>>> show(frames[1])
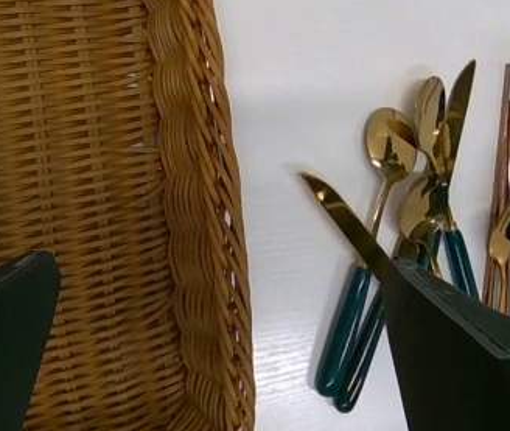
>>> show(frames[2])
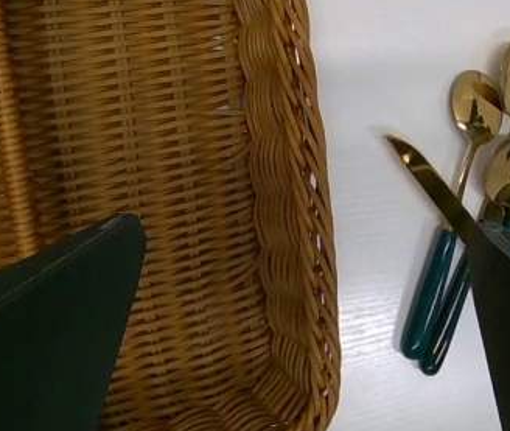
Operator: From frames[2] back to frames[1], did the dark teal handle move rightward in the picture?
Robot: No.
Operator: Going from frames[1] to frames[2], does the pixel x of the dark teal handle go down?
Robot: No.
